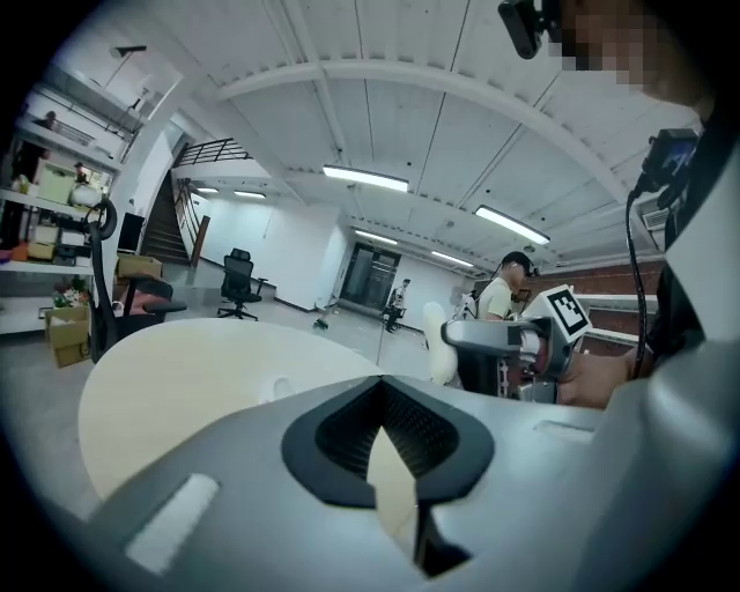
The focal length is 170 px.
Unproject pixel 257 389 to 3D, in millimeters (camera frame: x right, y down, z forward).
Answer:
(-332, 273, 405)

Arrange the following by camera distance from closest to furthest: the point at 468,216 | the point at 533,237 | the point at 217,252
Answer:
the point at 533,237
the point at 468,216
the point at 217,252

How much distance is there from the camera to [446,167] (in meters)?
1.90

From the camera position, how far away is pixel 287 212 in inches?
160.63

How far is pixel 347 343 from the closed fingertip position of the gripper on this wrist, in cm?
314.4

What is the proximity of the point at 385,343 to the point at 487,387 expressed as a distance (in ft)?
12.35

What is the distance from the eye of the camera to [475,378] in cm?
17.4

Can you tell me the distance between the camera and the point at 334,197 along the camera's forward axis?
3719 mm

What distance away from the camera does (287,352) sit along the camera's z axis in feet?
2.24

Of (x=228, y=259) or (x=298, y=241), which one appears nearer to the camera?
(x=228, y=259)

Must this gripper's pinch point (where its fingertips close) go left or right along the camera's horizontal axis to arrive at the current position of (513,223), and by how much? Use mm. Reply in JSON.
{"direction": "right", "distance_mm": 1867}

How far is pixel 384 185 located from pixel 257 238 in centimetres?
383.5

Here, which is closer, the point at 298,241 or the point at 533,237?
the point at 533,237

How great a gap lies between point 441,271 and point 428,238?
3.482ft

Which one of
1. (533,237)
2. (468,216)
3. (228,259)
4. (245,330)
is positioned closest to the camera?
(245,330)

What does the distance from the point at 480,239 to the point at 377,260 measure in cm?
271.9

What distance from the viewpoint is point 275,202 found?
4043 millimetres

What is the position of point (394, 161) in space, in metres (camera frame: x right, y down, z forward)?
(0.284, -1.854, 2.110)

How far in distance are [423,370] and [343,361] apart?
101.69 inches

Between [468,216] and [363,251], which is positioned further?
[363,251]

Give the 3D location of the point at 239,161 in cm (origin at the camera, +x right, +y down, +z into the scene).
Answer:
(-331.0, -324.8, 304.8)

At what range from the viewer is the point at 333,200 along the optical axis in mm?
3930

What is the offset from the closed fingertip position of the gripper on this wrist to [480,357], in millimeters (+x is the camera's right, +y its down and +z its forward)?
(106, 17, 56)

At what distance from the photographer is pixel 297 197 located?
3753 millimetres

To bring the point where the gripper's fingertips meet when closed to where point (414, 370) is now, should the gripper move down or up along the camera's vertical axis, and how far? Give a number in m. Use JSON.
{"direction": "down", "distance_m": 1.262}

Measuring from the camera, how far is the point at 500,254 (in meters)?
3.93

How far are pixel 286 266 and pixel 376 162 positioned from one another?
327.6cm
